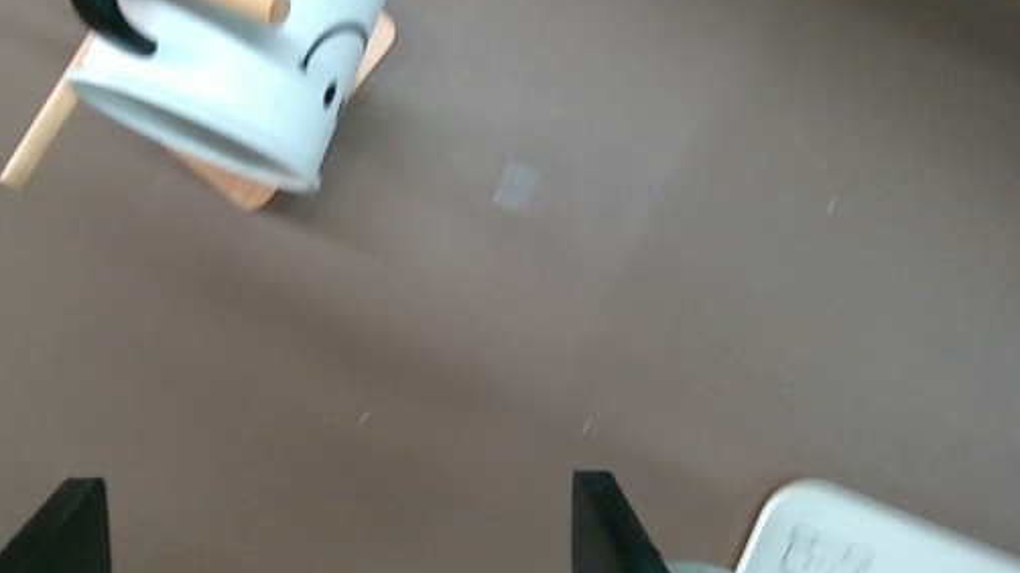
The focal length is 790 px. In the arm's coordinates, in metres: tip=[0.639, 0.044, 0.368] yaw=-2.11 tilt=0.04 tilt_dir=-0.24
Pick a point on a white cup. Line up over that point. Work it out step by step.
White cup: pixel (240, 94)
Spot straight below the gripper: (388, 258)
Offset right in the picture ≈ -0.038 m
Offset up in the picture ≈ 0.090 m
Picture right, in the arm's axes = (cos(yaw), sin(yaw)) = (cos(-2.11), sin(-2.11)) = (-0.513, -0.858)
Picture up, in the arm's axes = (-sin(yaw), cos(yaw)) = (0.858, -0.513)
Move = offset right × picture right + offset up × picture up = -0.038 × (-0.513, -0.858) + 0.090 × (0.858, -0.513) = (0.097, -0.014) m
New position = tip + move = (0.639, 0.044) + (0.097, -0.014) = (0.736, 0.030) m
Length of the move = √(0.097² + (-0.014)²) = 0.098 m
Lined up already (within 0.02 m)? 0.098 ≥ 0.02, so no
